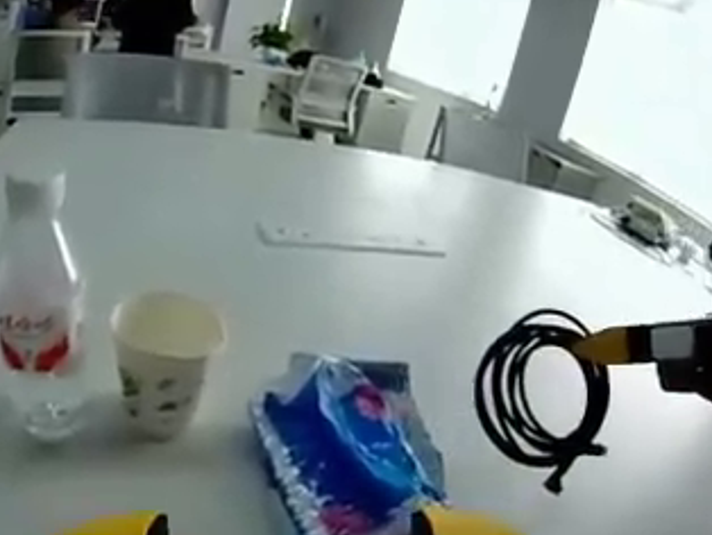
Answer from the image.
> In photo terms, if a rope tied to the paper cup is pulled leftwards, does the paper cup move toward the centre or away from the centre?
away from the centre
> Would lifting the bottle at (37,277) straight up in the picture leave it on the left side of the image?
yes
> Which side of the paper cup, left or right as the camera sees it, would you poke so that it slides closer to the bottle at (37,277)?
right
